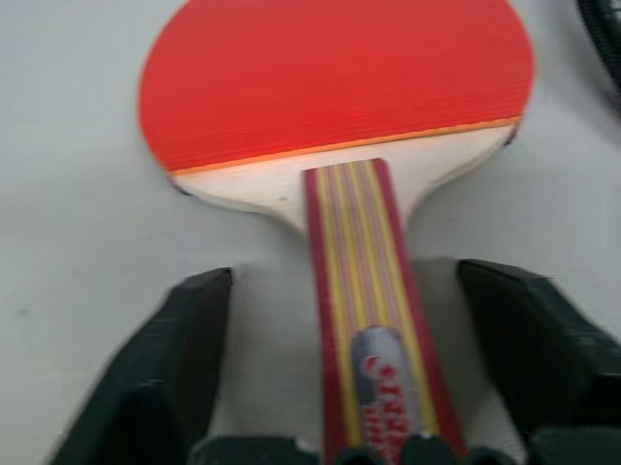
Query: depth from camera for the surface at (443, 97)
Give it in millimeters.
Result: 124 millimetres
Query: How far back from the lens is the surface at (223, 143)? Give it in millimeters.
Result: 127 millimetres
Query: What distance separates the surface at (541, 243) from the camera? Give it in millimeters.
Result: 105 millimetres
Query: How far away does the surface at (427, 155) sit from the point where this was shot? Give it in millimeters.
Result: 115 millimetres
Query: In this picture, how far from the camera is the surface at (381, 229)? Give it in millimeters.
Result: 99 millimetres
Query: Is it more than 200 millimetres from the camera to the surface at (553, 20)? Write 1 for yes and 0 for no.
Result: 0
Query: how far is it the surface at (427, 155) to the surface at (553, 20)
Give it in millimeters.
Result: 91 millimetres
